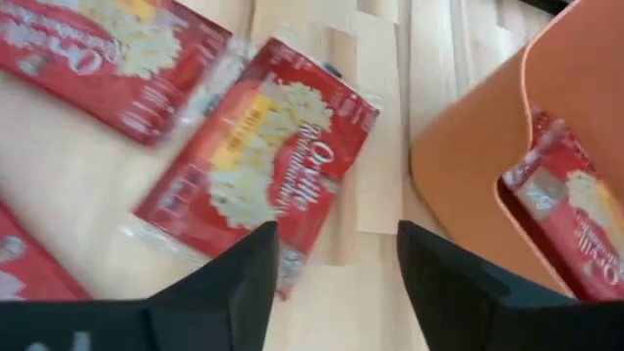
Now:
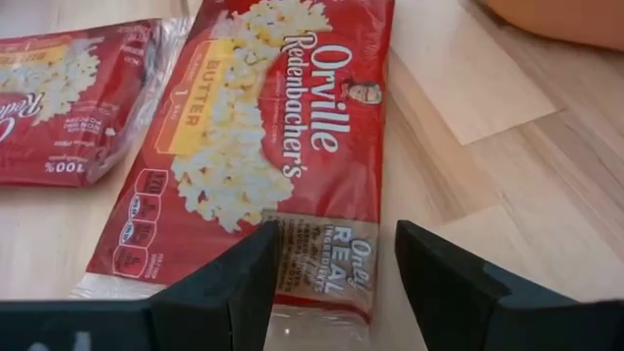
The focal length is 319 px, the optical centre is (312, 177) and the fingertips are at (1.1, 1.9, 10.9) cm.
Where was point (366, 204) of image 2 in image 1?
[305, 244]
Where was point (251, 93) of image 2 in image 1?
[271, 150]
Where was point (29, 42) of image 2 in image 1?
out of view
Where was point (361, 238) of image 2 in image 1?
[298, 260]
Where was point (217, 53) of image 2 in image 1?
[259, 106]
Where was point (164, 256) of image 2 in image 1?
[187, 225]
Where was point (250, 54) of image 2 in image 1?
[279, 121]
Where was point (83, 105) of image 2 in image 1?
[160, 81]
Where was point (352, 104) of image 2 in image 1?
[322, 189]
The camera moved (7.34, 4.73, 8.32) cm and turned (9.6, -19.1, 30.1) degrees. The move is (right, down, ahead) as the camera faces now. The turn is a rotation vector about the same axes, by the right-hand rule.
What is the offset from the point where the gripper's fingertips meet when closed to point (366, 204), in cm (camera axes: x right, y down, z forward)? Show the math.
Match in image 1: (305, 244)
Lens distortion: small
Corrected for the turn = (305, 244) rotated by (-9.6, 19.1, -30.1) degrees = (467, 271)
Shift in x = 467 - 366 = 101 px
Pixels from centre = 467 - 312 = 155 px
Depth = (focal length * move right - pixels from centre * move ahead) / shift = (319 * 7.34 - 155 * 8.32) / 101 = (2341.46 - 1289.6) / 101 = 1051.86 / 101 = 10.4 cm
Right of the camera = (x - centre x) * depth / focal length = (366 - 312) * 10.4 / 319 = 1.8 cm
Down from the camera = (y - centre y) * depth / focal length = (204 - 177) * 10.4 / 319 = 0.9 cm
From the fingertips = (right, down, depth) - fingertips = (1.8, 0.9, 10.4) - (1.1, 1.9, 10.9) = (0.7, -1.0, -0.5) cm
If I closed now, would that point be between the fingertips? maybe
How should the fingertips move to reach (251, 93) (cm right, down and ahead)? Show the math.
Match in image 1: (271, 150)
Lens distortion: small
Corrected for the turn = (271, 150) rotated by (-9.6, 19.1, -30.1) degrees = (380, 198)
Shift in x = 380 - 251 = 129 px
Pixels from centre = 380 - 312 = 68 px
Depth = (focal length * move right - pixels from centre * move ahead) / shift = (319 * 7.34 - 68 * 8.32) / 129 = (2341.46 - 565.76) / 129 = 1775.7 / 129 = 13.8 cm
Right of the camera = (x - centre x) * depth / focal length = (251 - 312) * 13.8 / 319 = -2.6 cm
Down from the camera = (y - centre y) * depth / focal length = (93 - 177) * 13.8 / 319 = -3.6 cm
From the fingertips = (right, down, depth) - fingertips = (-2.6, -3.6, 13.8) - (1.1, 1.9, 10.9) = (-3.7, -5.5, 2.9) cm
If I closed now, would that point be between the fingertips? no
